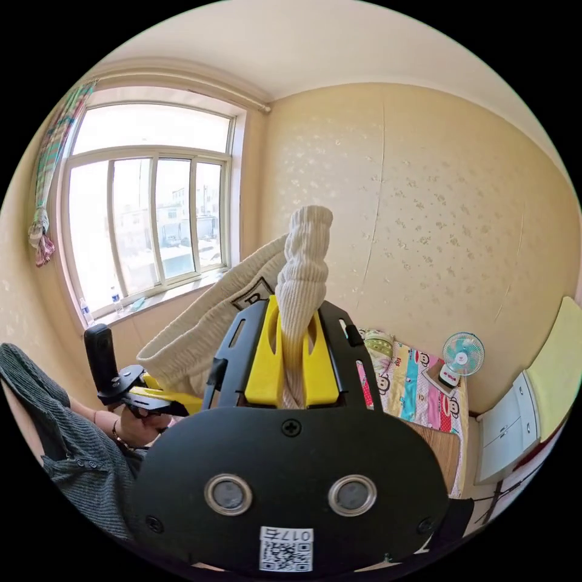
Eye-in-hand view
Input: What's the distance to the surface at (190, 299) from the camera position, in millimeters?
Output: 1132 mm.
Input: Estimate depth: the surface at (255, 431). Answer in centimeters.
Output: 4.5 cm.
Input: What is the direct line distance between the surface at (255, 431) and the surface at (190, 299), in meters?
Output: 1.313 m.
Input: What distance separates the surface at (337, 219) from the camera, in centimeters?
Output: 130.3 cm.
